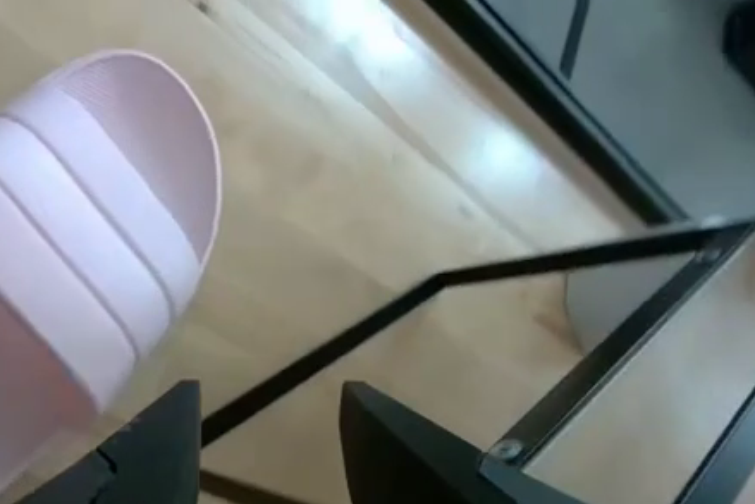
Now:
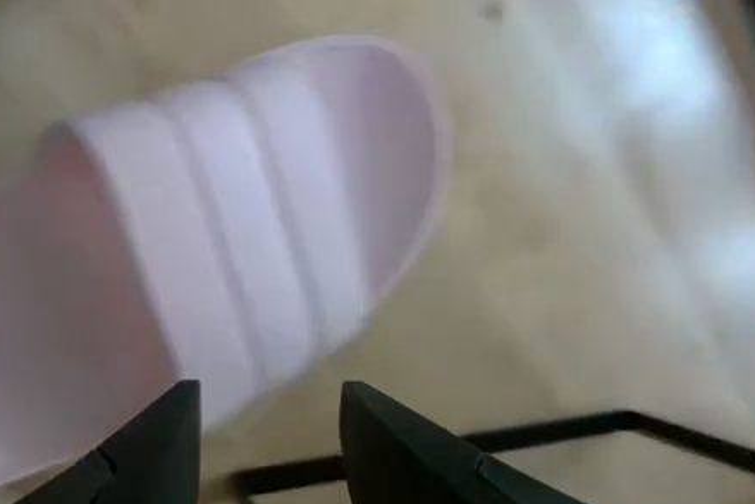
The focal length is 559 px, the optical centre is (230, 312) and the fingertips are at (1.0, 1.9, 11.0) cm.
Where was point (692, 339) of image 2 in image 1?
[459, 206]
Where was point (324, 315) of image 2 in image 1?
[168, 287]
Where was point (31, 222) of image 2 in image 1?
out of view
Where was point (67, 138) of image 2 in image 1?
out of view
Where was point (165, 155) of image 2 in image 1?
out of view
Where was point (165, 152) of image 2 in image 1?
out of view
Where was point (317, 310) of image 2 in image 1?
[163, 286]
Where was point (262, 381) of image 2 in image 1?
[137, 354]
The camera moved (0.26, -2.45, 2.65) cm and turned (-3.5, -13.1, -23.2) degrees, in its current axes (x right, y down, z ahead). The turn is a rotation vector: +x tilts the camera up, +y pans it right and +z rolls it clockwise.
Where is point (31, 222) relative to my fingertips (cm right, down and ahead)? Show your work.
Same point in image 1: out of view, so can't triangulate
Depth ≈ 15.6 cm
Right of the camera = (x − centre x) × depth ÷ focal length = (31 − 230) × 15.6 ÷ 559 = -5.6 cm
Down from the camera = (y − centre y) × depth ÷ focal length = (222 − 312) × 15.6 ÷ 559 = -2.5 cm
Offset = (right, down, depth) − fingertips = (-5.6, -2.5, 15.6) − (1.0, 1.9, 11.0) = (-6.6, -4.4, 4.6) cm
Would closing now pinch that exact spot? no
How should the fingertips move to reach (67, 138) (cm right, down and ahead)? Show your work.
Same point in image 1: out of view, so can't triangulate
Depth ≈ 13.4 cm
Right of the camera = (x − centre x) × depth ÷ focal length = (67 − 230) × 13.4 ÷ 559 = -3.9 cm
Down from the camera = (y − centre y) × depth ÷ focal length = (138 − 312) × 13.4 ÷ 559 = -4.2 cm
Offset = (right, down, depth) − fingertips = (-3.9, -4.2, 13.4) − (1.0, 1.9, 11.0) = (-4.9, -6.1, 2.4) cm
Would closing now pinch that exact spot? no
